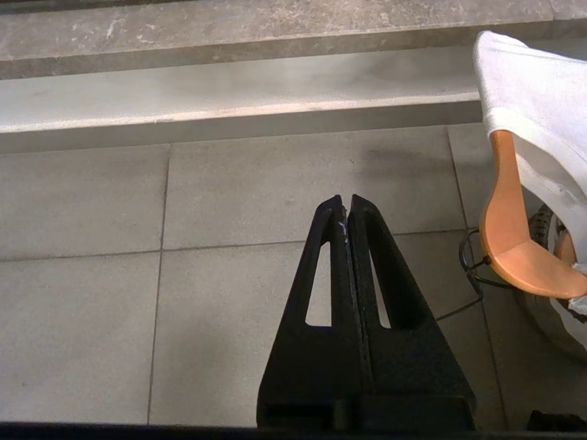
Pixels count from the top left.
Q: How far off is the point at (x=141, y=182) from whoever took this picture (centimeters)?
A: The camera sees the point at (x=141, y=182) at a depth of 82.2 centimeters.
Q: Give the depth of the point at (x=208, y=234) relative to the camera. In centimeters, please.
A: Looking through the camera, the point at (x=208, y=234) is about 77.7 centimeters away.
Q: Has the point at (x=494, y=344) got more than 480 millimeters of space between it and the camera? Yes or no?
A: yes
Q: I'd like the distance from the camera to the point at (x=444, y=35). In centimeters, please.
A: The z-distance from the camera to the point at (x=444, y=35) is 58.6 centimeters.
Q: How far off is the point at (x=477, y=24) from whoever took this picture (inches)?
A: The distance from the camera to the point at (x=477, y=24) is 22.4 inches.
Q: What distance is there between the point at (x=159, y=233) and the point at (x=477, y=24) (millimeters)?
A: The segment joining the point at (x=159, y=233) and the point at (x=477, y=24) has a length of 645 millimeters.
